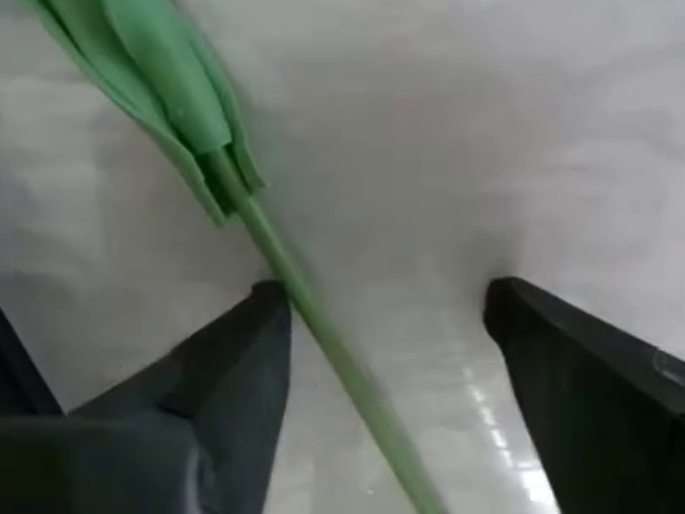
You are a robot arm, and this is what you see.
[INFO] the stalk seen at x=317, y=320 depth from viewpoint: 10.9 cm.
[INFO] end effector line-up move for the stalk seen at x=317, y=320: 1.6 cm left, 0.2 cm down.
